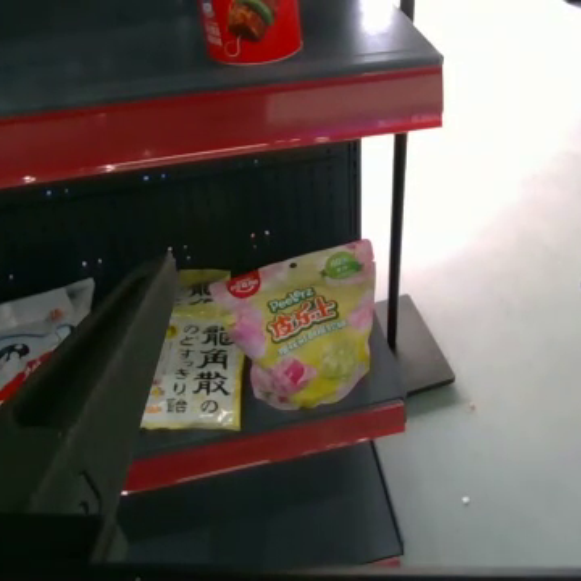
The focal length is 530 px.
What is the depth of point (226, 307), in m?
0.547
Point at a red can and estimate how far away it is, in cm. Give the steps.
Position in the image: (250, 26)
Edge pixels: (205, 32), (300, 32)
Apparent span = 300 - 205 = 95 px
Real span ≈ 6.2 cm
Distance = focal length × real span / apparent span = 530 × 6.2 / 95 = 34.6 cm
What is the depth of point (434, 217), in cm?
182.2
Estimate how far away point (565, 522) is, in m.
1.152
